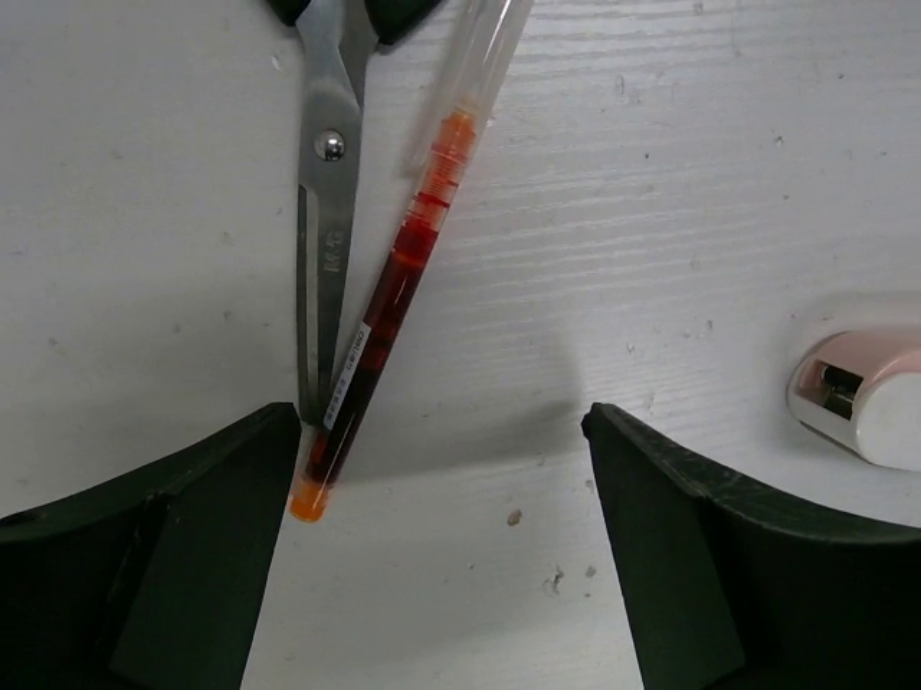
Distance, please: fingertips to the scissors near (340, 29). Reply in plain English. 3.7 inches from the fingertips.
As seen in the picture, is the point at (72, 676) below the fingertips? Yes.
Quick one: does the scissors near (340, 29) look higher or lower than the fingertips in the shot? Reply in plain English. The scissors near (340, 29) is higher in the shot.
